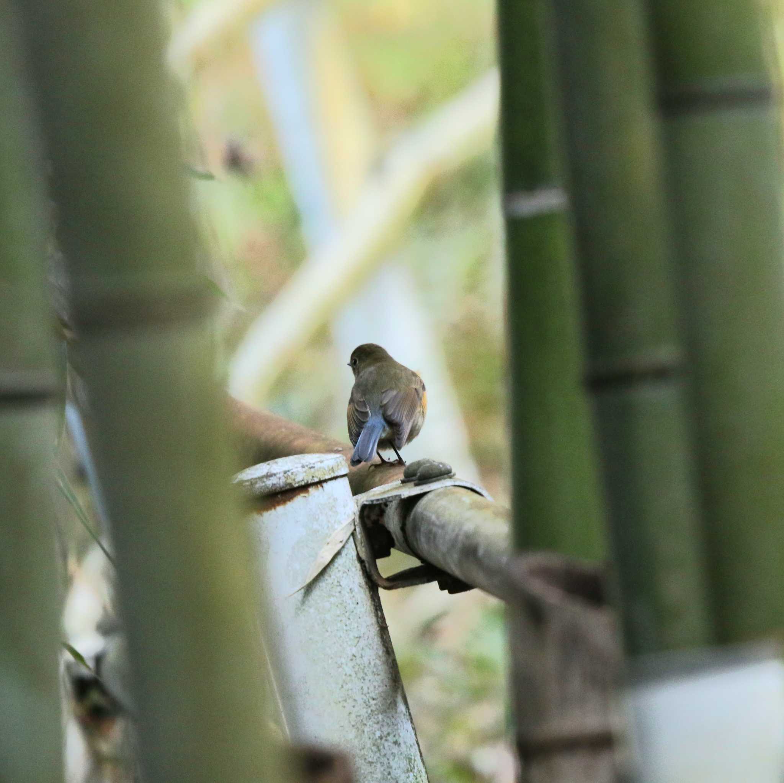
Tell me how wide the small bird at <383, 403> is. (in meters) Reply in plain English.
Best guess: 0.09 m.
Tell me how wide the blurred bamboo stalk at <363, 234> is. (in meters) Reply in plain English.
Best guess: 0.09 m.
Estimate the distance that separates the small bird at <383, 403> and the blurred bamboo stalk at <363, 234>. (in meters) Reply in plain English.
My estimate is 1.14 m.
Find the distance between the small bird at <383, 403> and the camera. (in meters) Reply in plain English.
Depth: 2.05 m.
